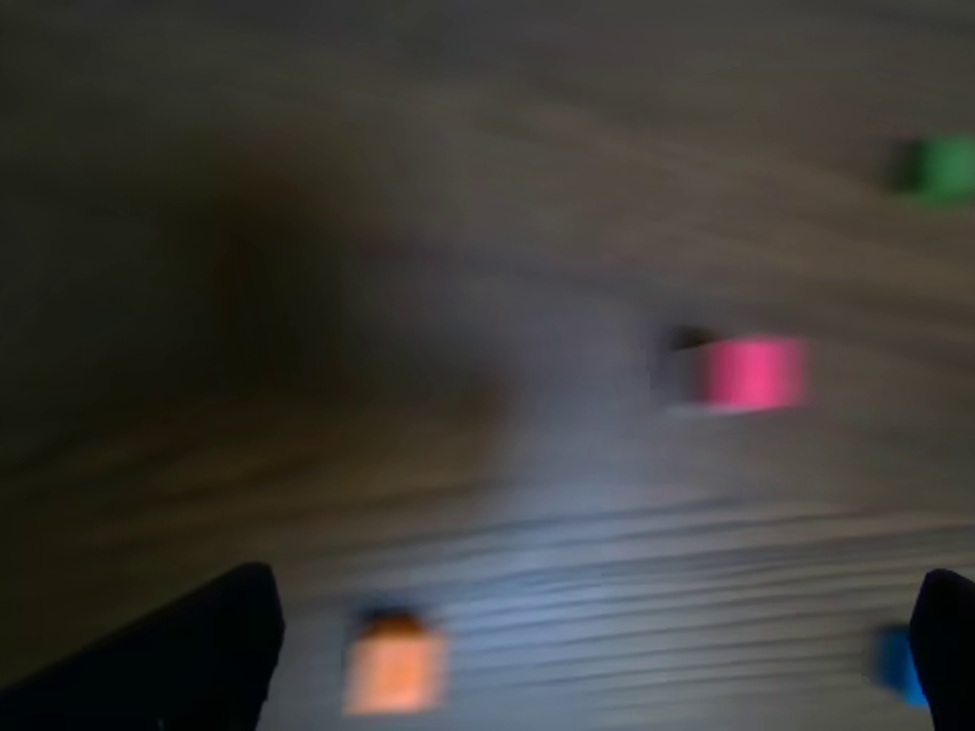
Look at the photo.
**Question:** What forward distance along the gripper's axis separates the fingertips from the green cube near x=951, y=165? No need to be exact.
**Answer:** Approx. 0.28 m.

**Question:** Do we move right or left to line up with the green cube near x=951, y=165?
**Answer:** Right, that's it.

